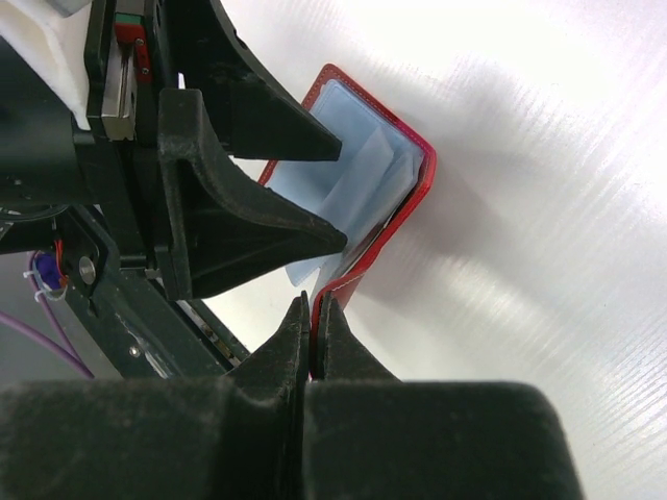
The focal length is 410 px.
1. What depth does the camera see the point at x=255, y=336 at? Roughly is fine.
About 31 centimetres.
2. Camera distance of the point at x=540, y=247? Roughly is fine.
About 20 centimetres.
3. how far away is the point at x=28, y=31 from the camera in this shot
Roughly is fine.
About 10 centimetres.
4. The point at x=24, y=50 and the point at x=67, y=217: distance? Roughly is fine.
About 39 centimetres.
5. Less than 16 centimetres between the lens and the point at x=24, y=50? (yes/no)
Yes.
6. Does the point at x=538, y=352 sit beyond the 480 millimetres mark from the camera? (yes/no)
No.
